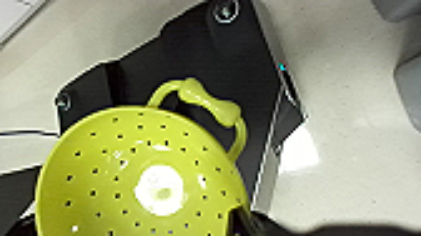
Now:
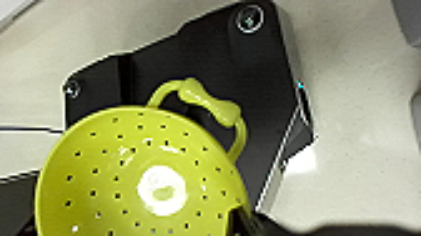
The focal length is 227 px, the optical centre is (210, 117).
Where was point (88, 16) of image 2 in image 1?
[74, 33]
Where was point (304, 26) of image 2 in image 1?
[283, 15]
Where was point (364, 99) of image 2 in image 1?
[349, 77]
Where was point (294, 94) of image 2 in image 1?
[277, 75]
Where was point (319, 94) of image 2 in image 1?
[305, 78]
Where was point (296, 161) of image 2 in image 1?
[293, 147]
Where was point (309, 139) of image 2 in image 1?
[299, 119]
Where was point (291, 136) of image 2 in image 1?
[280, 118]
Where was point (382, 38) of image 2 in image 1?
[358, 17]
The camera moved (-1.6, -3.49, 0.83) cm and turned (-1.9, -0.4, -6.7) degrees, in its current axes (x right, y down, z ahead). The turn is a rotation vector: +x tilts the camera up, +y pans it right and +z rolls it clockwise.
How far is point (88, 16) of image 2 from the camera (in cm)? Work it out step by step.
Match in image 1: (74, 33)
Lens distortion: small
Without the rotation = (74, 33) rotated by (1.9, 0.4, 6.7) degrees = (86, 9)
Disparity in y = 9 - 16 = -7 px, too small to triangulate
Depth by eye ~ 102.5 cm
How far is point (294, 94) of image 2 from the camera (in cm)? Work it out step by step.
Match in image 1: (277, 75)
Lens distortion: small
Without the rotation = (277, 75) rotated by (1.9, 0.4, 6.7) degrees = (284, 75)
Disparity in y = 75 - 94 = -19 px
Pixels from centre = 75 - 117 = -42 px
Depth = (focal length * move down - pixels from centre * move ahead) / disparity = (227 * (-3.49) - (-42) * 0.83) / (-19) = (-792.23 - (-34.86)) / (-19) = -757.37 / (-19) = 39.9 cm
